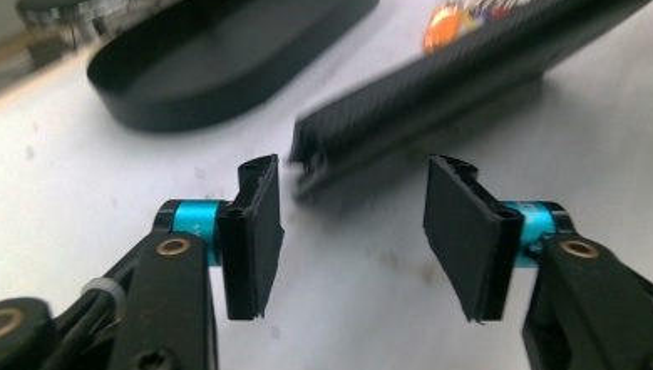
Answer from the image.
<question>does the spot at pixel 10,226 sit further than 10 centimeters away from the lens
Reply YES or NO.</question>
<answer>YES</answer>
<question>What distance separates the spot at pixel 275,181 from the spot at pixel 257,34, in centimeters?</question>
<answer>That's roughly 27.1 centimeters.</answer>
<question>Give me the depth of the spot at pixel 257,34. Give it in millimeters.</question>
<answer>About 332 millimeters.</answer>
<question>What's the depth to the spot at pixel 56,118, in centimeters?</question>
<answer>Somewhere near 28.0 centimeters.</answer>
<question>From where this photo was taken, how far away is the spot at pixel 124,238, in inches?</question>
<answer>Close to 7.5 inches.</answer>
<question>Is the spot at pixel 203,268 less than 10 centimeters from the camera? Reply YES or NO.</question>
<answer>YES</answer>
